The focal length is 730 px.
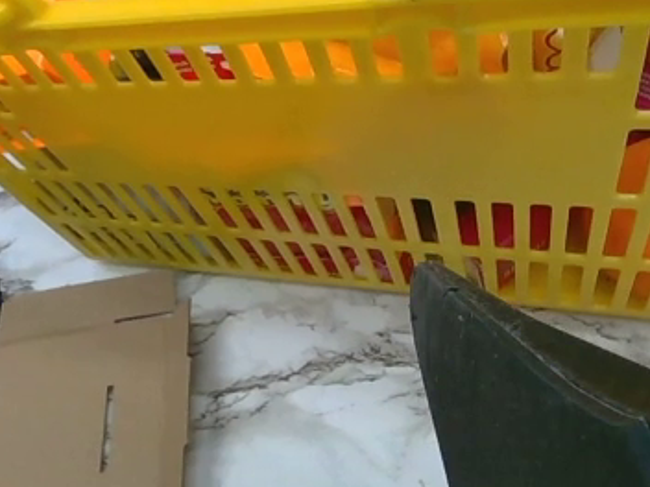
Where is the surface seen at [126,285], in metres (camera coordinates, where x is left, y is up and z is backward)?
(0.130, -0.027, -0.466)

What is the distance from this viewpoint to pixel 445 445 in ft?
0.439

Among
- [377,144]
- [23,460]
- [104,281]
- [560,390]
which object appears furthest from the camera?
[104,281]

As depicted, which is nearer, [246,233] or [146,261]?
[246,233]

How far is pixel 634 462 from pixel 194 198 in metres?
0.303

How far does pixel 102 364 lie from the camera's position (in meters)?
0.435

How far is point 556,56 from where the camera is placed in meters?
0.225

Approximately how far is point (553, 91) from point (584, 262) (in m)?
0.116

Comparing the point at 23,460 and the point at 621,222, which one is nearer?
the point at 621,222

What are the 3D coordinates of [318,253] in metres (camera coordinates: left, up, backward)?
(0.004, -0.005, -0.386)

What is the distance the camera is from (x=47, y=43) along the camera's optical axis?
9.80 inches

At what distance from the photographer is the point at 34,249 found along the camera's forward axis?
0.505 metres

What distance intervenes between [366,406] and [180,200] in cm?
14.3

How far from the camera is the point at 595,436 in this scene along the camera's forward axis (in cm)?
8.0

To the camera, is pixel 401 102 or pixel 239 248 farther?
pixel 239 248

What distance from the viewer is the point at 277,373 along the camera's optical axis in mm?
406

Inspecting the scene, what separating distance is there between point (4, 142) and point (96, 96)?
0.291ft

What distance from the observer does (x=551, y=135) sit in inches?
10.12

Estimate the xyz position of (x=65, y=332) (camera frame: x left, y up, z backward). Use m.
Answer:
(0.167, -0.058, -0.455)

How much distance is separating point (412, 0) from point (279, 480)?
25.8 cm

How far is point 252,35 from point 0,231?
37.6 centimetres

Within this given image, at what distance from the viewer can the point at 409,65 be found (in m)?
0.236

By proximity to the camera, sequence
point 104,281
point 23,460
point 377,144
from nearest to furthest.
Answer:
point 377,144
point 23,460
point 104,281
